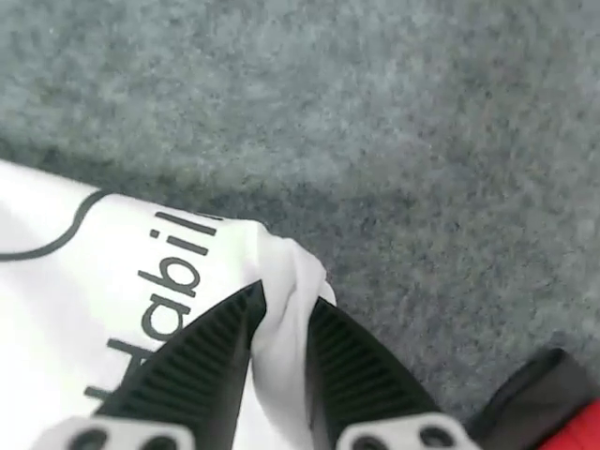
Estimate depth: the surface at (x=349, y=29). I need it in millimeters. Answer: About 145 mm from the camera.
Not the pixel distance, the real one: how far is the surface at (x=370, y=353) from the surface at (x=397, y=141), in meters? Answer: The distance is about 0.084 m.
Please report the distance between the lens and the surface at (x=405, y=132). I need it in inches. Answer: About 6.1 in from the camera.
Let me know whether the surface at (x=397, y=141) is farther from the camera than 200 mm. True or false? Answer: False.
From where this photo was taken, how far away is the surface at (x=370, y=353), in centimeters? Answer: 9.9 cm from the camera.
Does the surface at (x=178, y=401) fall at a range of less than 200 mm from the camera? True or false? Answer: True.
